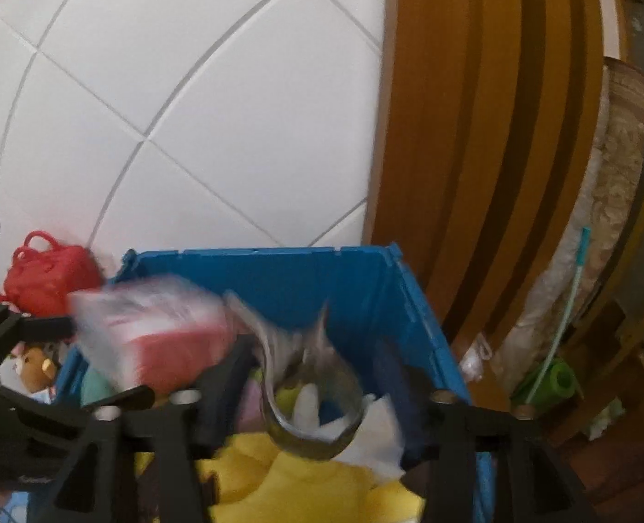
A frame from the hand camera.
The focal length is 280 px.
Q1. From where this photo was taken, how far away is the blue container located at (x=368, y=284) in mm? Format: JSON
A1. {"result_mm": 429}

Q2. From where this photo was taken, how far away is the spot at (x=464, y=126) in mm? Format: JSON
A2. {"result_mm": 360}

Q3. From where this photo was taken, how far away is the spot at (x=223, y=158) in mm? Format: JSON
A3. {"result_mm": 484}

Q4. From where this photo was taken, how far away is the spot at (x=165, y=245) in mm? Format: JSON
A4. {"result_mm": 572}

